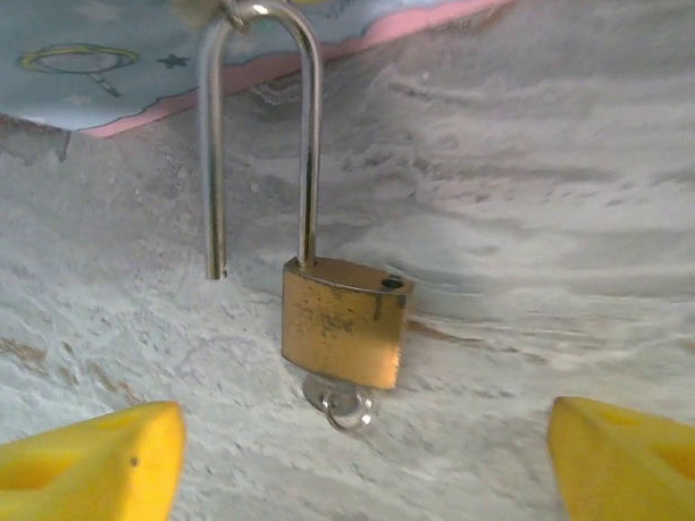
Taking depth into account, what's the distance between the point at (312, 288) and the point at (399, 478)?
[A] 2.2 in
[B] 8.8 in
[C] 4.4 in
[A]
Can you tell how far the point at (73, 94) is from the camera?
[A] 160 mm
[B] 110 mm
[B]
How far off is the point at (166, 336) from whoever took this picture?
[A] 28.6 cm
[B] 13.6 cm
[B]
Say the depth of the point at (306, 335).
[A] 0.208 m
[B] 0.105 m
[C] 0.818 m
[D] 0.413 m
[B]
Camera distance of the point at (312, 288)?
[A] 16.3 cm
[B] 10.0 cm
[B]
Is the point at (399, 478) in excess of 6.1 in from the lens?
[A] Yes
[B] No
[B]
